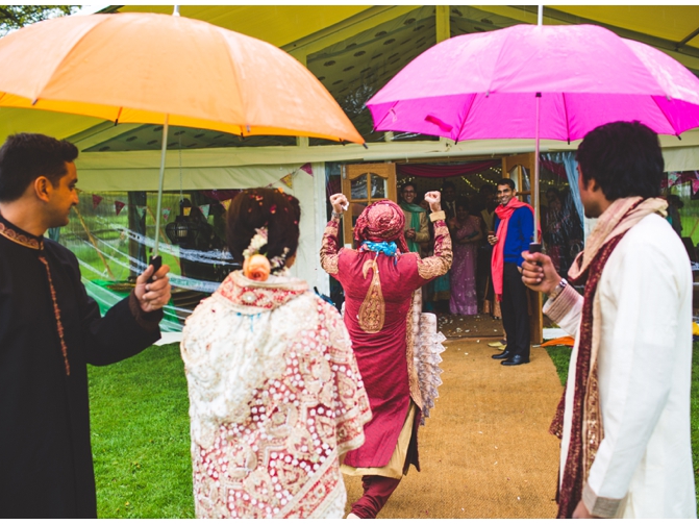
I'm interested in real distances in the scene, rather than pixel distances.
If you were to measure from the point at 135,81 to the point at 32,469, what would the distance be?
53.6 inches

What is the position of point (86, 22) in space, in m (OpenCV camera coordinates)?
(-0.87, -0.79, 2.05)

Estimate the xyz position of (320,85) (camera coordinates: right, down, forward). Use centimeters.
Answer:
(-11, -67, 234)

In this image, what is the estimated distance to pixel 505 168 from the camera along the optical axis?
8009mm

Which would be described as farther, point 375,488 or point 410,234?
point 410,234

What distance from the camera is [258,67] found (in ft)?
6.78

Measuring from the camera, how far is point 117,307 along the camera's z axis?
2.37m

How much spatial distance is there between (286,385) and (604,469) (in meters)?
0.96

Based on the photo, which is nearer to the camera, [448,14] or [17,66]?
[17,66]

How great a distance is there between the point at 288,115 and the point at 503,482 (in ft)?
9.87

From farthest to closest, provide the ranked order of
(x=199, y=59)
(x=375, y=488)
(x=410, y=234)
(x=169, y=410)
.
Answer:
(x=410, y=234)
(x=169, y=410)
(x=375, y=488)
(x=199, y=59)

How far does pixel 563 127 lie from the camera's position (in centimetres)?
327

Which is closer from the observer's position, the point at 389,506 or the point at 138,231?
the point at 389,506

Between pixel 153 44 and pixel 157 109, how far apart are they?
299mm

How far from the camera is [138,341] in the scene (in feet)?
7.82

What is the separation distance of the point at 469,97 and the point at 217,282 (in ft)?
18.6

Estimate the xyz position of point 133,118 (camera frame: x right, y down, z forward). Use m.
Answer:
(-1.00, -0.67, 2.88)

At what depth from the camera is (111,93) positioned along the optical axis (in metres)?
1.83

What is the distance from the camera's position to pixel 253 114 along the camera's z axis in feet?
6.25

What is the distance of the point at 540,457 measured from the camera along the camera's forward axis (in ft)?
14.3

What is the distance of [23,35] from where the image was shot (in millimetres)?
2120

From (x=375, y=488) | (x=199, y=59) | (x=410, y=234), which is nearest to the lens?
(x=199, y=59)

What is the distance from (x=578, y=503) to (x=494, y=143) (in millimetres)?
6290
